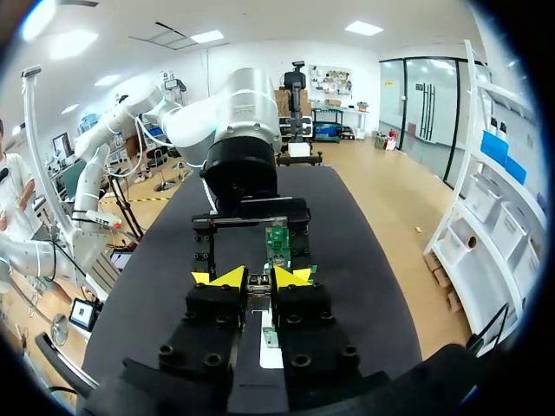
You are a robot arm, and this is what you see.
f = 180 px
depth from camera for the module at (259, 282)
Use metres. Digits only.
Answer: 0.11
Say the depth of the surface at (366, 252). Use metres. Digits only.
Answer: 0.38
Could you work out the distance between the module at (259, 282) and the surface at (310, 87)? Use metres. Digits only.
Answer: 4.00
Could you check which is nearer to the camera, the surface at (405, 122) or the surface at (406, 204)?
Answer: surface at (406, 204)
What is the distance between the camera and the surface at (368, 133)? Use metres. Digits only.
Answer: 3.71
